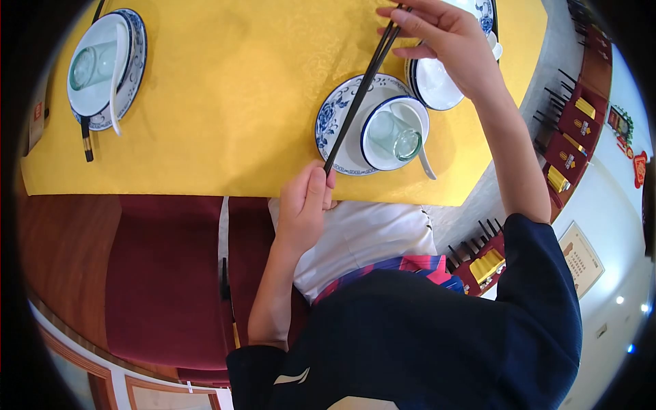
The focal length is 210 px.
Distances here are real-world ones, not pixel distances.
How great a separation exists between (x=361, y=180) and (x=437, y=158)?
0.18 meters

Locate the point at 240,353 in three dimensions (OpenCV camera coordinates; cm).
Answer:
(-16.8, 24.4, 26.6)

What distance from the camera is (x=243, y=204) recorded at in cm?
62.0

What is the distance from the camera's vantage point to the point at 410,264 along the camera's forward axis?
1.379 feet

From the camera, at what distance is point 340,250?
476mm

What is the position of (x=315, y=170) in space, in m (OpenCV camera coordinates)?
(-0.027, -0.046, 0.241)

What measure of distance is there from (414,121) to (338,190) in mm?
174

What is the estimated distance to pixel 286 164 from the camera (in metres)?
0.29

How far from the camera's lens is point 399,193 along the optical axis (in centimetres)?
43.0

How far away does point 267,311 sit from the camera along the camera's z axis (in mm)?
296

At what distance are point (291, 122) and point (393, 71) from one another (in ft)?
0.52

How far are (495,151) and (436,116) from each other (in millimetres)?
154

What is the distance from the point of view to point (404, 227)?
459 millimetres

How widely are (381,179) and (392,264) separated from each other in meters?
0.18

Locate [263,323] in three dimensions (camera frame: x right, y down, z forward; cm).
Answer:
(-12.8, 19.2, 30.0)

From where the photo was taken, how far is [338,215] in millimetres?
495

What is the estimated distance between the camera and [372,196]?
0.41 m
